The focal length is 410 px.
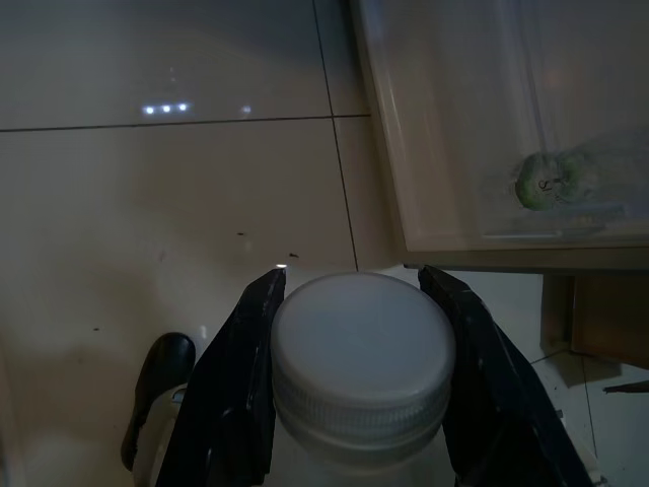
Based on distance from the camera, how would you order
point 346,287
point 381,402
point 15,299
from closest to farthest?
point 381,402 < point 346,287 < point 15,299

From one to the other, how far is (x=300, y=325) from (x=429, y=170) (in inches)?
26.82

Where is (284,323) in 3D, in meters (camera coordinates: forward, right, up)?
(0.080, -0.008, -0.016)

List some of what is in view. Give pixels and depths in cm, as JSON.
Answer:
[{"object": "white-capped bottle", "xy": [364, 350], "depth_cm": 7.4}]

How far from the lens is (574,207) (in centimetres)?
45.0

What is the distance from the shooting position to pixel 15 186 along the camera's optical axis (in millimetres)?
558

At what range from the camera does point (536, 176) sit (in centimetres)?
47.7

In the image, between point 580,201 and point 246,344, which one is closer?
point 246,344

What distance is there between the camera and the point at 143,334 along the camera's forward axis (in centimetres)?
61.6

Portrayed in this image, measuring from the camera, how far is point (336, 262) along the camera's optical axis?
75.7cm

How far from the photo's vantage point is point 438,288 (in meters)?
0.088

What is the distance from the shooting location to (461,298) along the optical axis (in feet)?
0.268

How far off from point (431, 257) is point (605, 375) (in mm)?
639

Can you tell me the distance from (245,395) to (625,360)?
1.057 metres

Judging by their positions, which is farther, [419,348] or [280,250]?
[280,250]

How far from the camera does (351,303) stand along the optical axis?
0.278 feet

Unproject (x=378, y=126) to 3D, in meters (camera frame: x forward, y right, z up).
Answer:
(0.767, 0.099, 0.211)

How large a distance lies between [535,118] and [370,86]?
0.380 m
